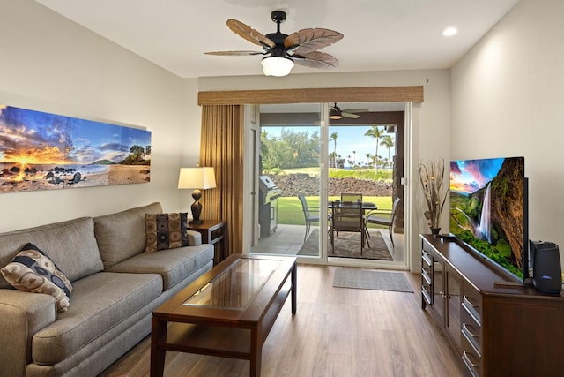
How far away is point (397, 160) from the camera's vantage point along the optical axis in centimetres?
689

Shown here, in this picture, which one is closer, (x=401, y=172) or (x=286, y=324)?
(x=286, y=324)

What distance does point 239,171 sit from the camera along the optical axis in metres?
4.72

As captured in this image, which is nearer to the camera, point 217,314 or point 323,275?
point 217,314

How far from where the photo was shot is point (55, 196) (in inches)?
112

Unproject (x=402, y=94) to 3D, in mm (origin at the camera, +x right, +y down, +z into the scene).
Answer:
(1571, -1232, 4273)

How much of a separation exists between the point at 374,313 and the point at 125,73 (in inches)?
145

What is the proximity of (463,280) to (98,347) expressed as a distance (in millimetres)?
2345

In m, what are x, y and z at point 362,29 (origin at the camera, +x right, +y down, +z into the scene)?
(0.76, -1.50, 3.09)

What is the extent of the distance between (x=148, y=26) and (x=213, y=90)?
5.66 ft

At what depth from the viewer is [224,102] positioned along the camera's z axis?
4719mm

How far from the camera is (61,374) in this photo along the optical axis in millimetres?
1762

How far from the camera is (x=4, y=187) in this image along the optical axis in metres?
2.42

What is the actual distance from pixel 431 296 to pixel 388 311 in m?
0.47

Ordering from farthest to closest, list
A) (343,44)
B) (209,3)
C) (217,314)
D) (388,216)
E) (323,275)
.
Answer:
1. (388,216)
2. (323,275)
3. (343,44)
4. (209,3)
5. (217,314)

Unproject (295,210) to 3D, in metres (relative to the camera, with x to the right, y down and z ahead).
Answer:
(0.20, 0.33, 4.89)

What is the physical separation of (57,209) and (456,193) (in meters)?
3.56

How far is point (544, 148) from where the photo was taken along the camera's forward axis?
2242 mm

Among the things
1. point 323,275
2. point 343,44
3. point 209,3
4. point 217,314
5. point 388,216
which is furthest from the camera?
point 388,216

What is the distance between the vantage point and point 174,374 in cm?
213

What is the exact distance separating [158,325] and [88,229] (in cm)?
138

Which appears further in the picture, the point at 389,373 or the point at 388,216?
the point at 388,216

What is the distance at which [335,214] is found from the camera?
17.5 feet
